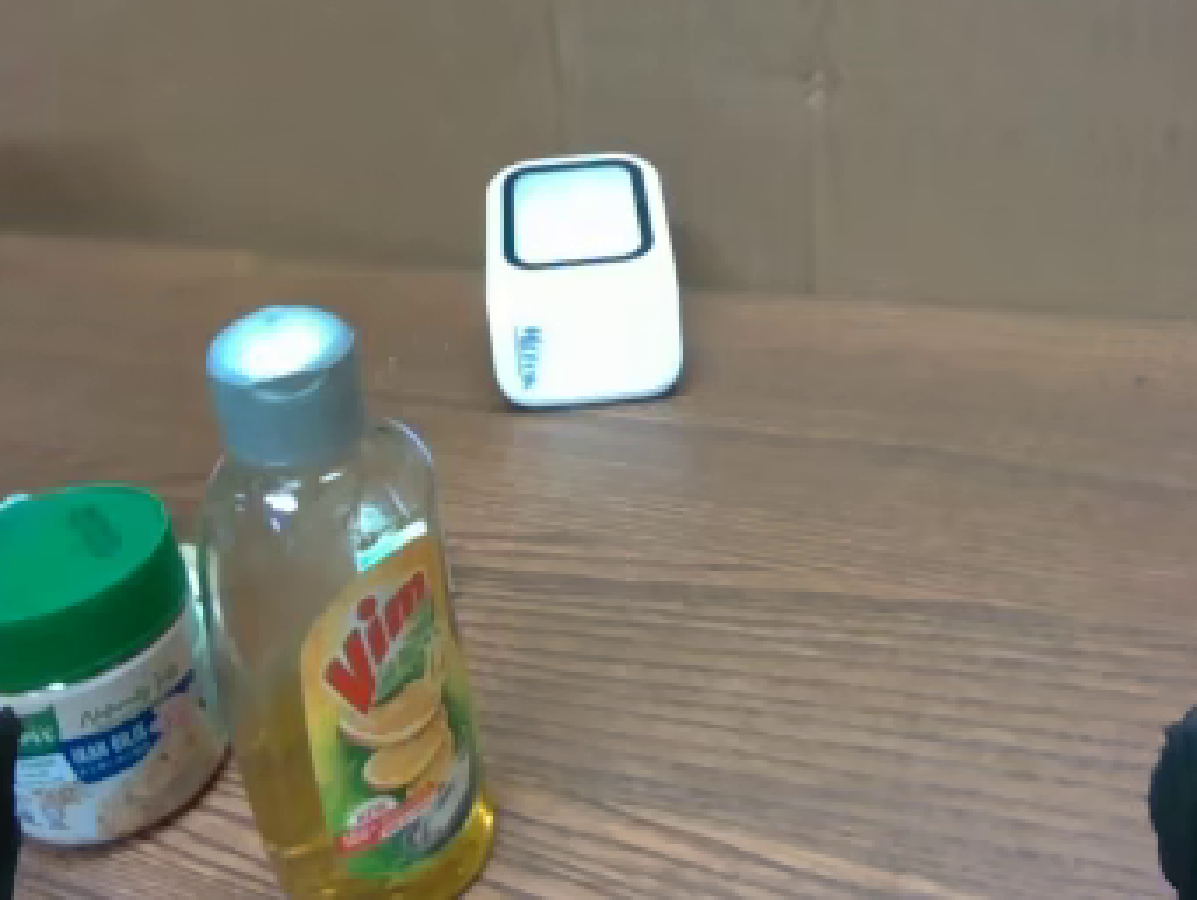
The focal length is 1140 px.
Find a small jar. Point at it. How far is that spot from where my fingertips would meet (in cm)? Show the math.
Where the fingertips would meet: pixel (614, 759), depth ≈ 9.5 cm
Small jar: pixel (54, 590), depth ≈ 29.9 cm
Forward = object depth − fingertip depth = 29.9 − 9.5 = 20.4 cm
Right of the fingertips ≈ -14.9 cm
Down from the fingertips ≈ 3.1 cm
Straight-line distance = √(forward² + right² + down²) = √(20.4² + (-14.9)² + 3.1²) = 25.5 cm
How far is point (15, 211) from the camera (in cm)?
89.8
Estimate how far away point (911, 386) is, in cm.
53.7
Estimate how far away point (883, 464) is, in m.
0.478
